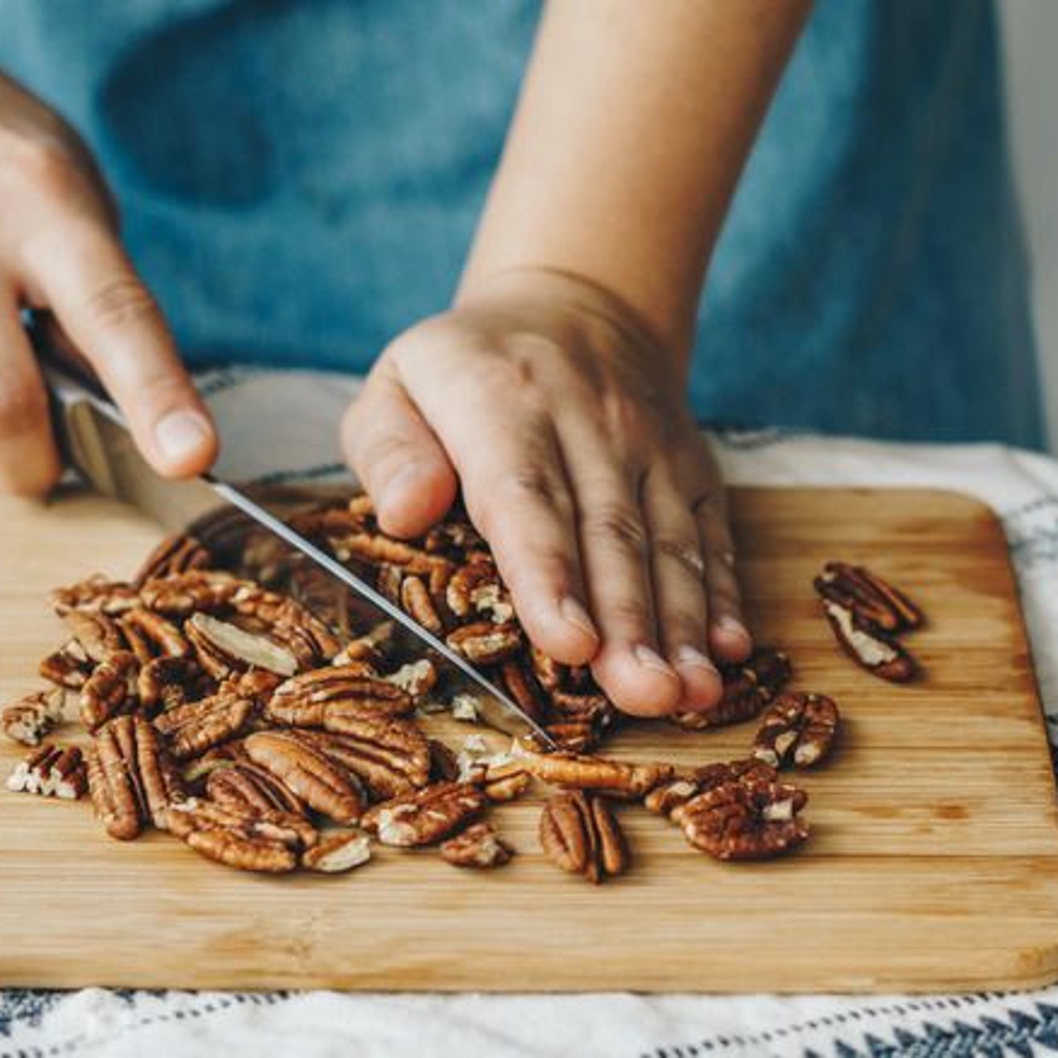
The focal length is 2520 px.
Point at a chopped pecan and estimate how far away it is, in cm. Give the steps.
Pixel: (595, 774)
Edges: (515, 757), (667, 779)
Span in pixels = sqrt((667 - 515)**2 + (779 - 757)**2) = 154 px
True span ~ 3.4 cm
Distance = focal length * true span / span in pixels = 2520 * 3.4 / 154 = 55.6 cm
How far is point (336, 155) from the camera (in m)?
0.773
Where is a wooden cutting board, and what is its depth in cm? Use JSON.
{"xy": [8, 887], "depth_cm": 53.5}
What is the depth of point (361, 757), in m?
0.567
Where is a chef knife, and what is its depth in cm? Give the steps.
Pixel: (213, 503)
Edges: (39, 358), (551, 740)
Span in pixels = sqrt((551 - 39)**2 + (740 - 358)**2) = 639 px
True span ~ 16.8 cm
Distance = focal length * true span / span in pixels = 2520 * 16.8 / 639 = 66.3 cm
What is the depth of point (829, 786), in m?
0.560
